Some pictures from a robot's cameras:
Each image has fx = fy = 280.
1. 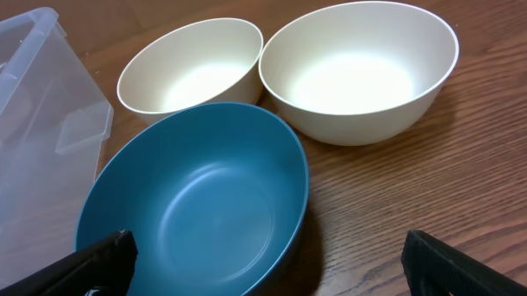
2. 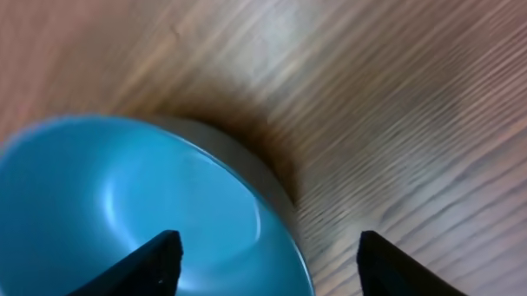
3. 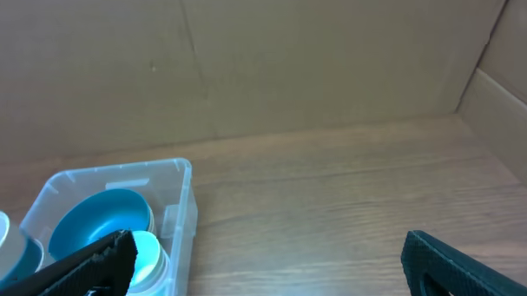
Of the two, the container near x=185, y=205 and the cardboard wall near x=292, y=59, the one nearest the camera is the container.
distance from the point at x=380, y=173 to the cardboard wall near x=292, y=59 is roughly 13.1 in
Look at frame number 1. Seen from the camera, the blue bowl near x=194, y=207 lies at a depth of 10.1 in.
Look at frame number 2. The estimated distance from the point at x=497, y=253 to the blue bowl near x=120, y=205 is 9.2 in.
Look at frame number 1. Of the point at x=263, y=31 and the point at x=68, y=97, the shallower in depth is the point at x=68, y=97.
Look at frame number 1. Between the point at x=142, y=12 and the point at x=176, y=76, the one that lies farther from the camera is the point at x=142, y=12.
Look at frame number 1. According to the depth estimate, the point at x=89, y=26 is 20.8 in from the camera.
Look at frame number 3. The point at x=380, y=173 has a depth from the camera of 25.4 in.
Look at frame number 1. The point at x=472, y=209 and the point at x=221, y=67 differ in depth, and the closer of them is the point at x=472, y=209.
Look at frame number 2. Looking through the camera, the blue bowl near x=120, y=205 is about 7.5 in away.
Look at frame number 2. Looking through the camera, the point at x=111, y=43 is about 6.5 in away.
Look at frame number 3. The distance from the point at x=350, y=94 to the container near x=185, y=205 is 19.8 in.
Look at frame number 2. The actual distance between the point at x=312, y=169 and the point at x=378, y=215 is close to 1.9 in.
